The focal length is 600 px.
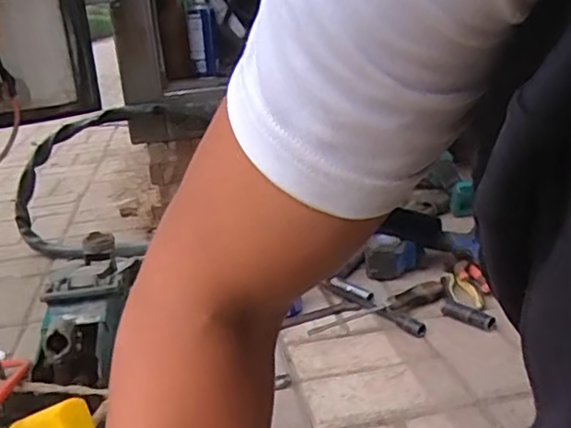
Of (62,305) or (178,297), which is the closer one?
(178,297)

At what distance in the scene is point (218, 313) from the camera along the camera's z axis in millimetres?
279

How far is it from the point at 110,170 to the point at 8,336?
37.19 inches

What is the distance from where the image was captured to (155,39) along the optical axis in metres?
1.256

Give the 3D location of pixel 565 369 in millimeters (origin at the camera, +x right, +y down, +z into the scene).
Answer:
(78, 43, 172)

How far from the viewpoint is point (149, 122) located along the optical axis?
3.958ft

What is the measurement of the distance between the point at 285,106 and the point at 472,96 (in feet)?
0.227

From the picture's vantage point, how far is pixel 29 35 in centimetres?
98.1

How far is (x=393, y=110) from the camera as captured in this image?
0.713ft

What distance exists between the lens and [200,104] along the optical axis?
1.238 m

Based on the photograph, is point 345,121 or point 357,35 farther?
point 345,121

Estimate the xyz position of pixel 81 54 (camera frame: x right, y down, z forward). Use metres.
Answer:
(-0.363, -0.284, 1.062)

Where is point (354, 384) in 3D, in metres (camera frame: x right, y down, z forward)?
(0.085, 0.211, 0.754)

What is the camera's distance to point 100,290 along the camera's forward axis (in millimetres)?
765

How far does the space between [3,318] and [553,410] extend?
96.9cm

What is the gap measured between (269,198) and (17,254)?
1108mm

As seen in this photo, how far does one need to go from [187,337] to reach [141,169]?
1.545 metres

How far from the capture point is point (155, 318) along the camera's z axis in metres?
0.284

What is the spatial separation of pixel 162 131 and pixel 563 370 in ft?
3.705

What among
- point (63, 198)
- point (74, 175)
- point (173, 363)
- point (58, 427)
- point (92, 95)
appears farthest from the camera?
point (74, 175)

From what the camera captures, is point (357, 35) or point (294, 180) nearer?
point (357, 35)

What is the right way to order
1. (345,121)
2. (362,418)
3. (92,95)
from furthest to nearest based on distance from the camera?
(92,95)
(362,418)
(345,121)

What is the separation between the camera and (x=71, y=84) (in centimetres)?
103.5
